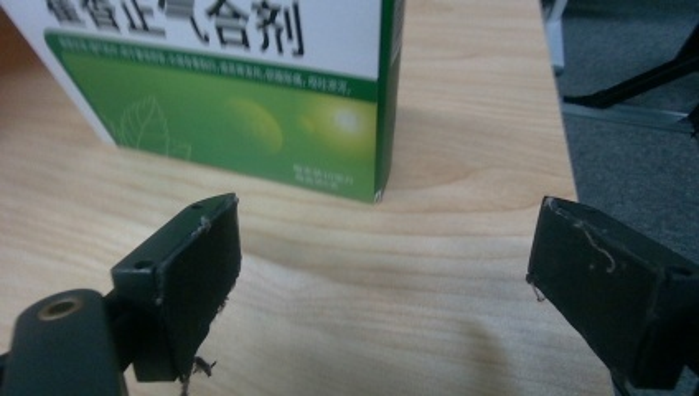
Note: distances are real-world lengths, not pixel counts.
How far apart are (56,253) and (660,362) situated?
18.3 cm

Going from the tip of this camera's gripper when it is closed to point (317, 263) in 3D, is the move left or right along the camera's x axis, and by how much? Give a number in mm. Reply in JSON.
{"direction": "left", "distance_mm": 20}

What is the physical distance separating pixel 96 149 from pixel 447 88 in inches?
7.25

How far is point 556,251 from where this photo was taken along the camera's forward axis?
3.29 inches

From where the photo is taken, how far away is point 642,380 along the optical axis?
0.213 feet

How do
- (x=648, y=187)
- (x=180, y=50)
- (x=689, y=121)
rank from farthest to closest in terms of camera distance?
1. (x=689, y=121)
2. (x=648, y=187)
3. (x=180, y=50)

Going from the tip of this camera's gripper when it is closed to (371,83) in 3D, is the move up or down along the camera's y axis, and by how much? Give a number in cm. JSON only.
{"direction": "up", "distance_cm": 4.0}

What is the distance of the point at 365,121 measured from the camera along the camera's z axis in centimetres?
11.8

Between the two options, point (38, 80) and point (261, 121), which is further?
point (38, 80)

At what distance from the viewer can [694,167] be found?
0.996 metres

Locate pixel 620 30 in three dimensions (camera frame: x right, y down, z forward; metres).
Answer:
(1.141, -0.701, 1.493)

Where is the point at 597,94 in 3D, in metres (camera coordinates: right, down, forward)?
(0.799, -0.330, 1.143)

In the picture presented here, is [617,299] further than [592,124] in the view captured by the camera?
No

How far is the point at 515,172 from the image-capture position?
0.158 metres

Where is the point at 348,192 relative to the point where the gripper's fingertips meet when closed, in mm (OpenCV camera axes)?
(-9, -9, 35)

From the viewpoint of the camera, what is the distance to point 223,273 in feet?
0.272

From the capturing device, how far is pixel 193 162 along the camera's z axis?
0.164 meters

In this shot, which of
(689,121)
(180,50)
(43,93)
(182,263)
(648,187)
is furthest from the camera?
(689,121)

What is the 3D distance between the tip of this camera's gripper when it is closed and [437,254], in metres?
0.035

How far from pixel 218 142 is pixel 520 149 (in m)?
0.136

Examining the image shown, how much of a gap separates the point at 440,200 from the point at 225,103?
9.3 centimetres

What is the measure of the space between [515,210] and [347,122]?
0.078 meters

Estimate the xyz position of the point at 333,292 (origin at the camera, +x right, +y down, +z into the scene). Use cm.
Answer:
(-0.5, 3.3, 12.4)

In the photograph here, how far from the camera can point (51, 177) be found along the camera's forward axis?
0.534ft

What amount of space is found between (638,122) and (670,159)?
15.7 centimetres

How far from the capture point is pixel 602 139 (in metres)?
1.068
